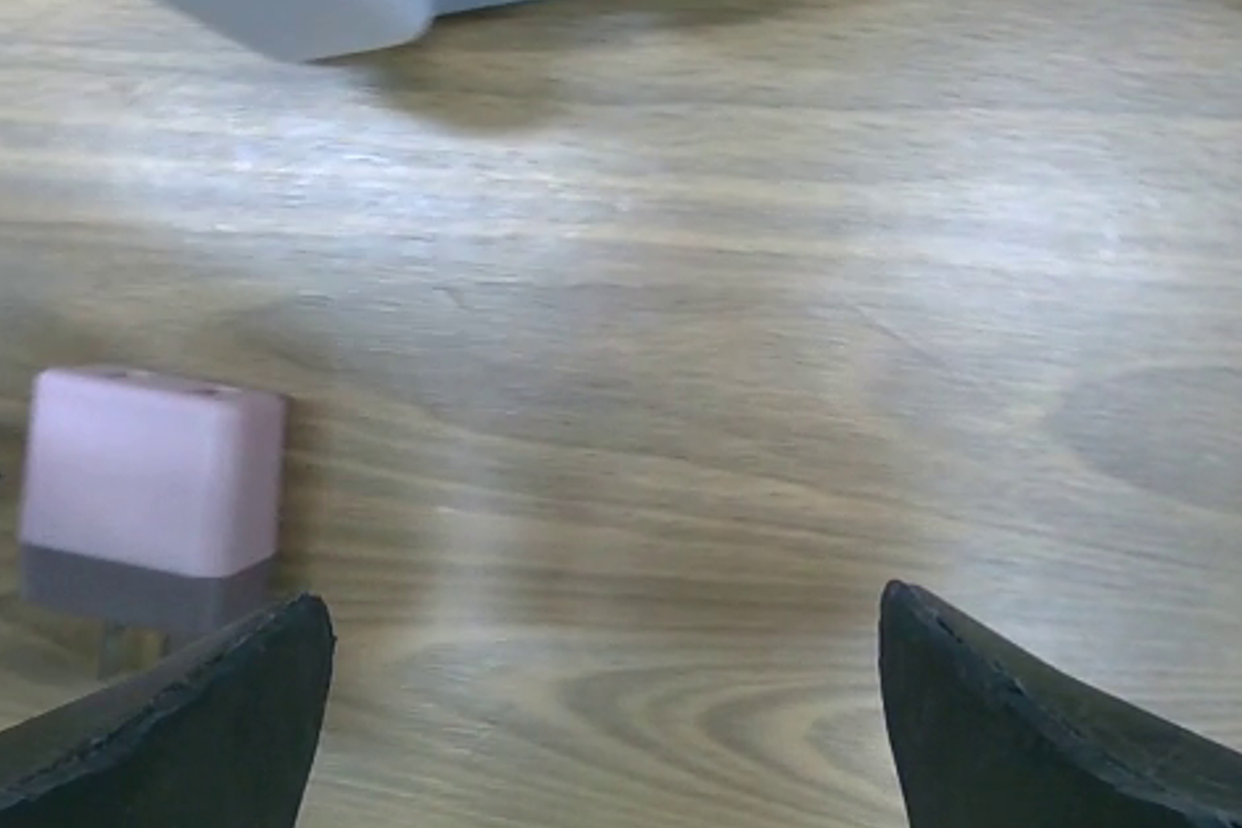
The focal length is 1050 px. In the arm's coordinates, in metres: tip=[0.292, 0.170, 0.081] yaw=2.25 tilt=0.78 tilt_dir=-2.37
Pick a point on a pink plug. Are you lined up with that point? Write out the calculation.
Pink plug: at (148, 528)
Going straight down, the gripper lands at: (641, 550)
Error right in the image ≈ -0.086 m
Error up in the image ≈ 0.009 m
Image right, in the arm's axes = (cos(yaw), sin(yaw)) = (cos(2.25), sin(2.25)) = (-0.628, 0.778)
Image up, in the arm's axes = (-sin(yaw), cos(yaw)) = (-0.778, -0.628)
Move = error right × image right + error up × image up = -0.086 × (-0.628, 0.778) + 0.009 × (-0.778, -0.628) = (0.047, -0.073) m
New position = tip + move = (0.292, 0.170) + (0.047, -0.073) = (0.339, 0.097) m
Length of the move = √(0.047² + (-0.073)²) = 0.087 m
Lined up (within 0.02 m)? 0.087 ≥ 0.02, so no
